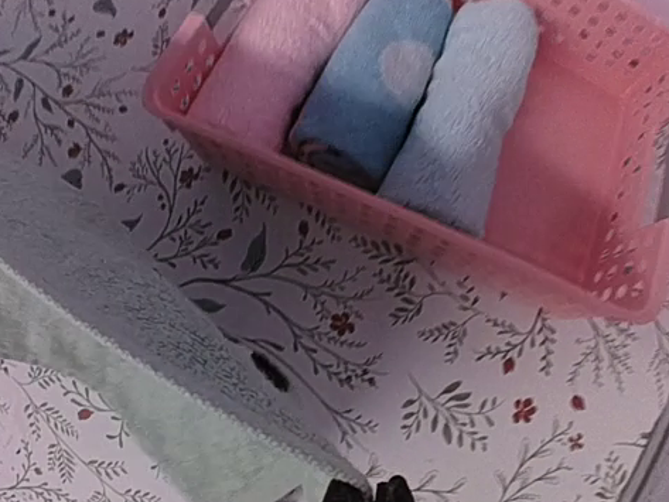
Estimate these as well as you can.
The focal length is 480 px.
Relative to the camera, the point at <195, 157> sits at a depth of 31 centimetres.
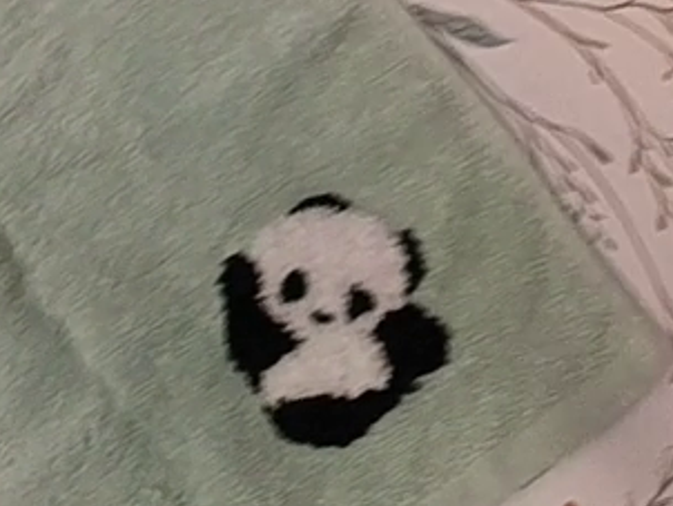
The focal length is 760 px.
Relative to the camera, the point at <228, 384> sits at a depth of 20 centimetres.
